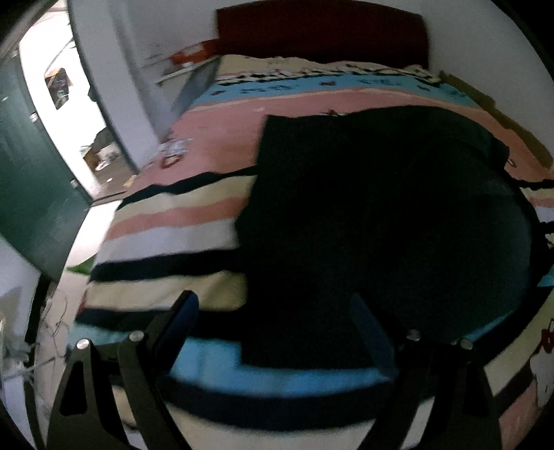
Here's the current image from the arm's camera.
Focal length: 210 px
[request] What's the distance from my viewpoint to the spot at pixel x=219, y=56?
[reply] 99.3 cm
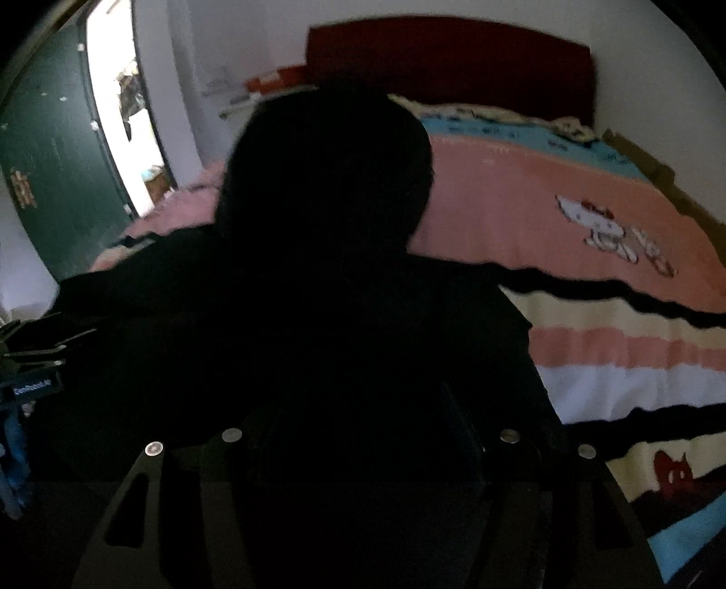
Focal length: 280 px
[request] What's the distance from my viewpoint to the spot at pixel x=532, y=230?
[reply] 34.1 cm
